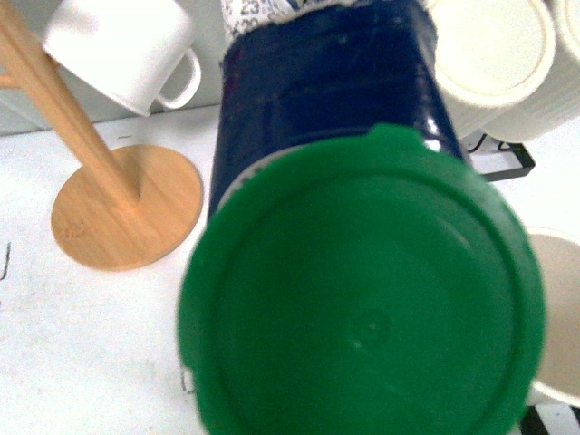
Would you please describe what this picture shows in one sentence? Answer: A dark blue object with a round green end fills the middle of the view, with a wooden stand, a white mug and other pale, round items around it on a white surface.
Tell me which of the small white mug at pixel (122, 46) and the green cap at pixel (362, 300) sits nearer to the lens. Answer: The green cap
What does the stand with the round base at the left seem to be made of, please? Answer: The stand seems to be made of light brown wood.
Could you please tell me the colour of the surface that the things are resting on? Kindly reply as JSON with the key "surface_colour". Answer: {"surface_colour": "white"}
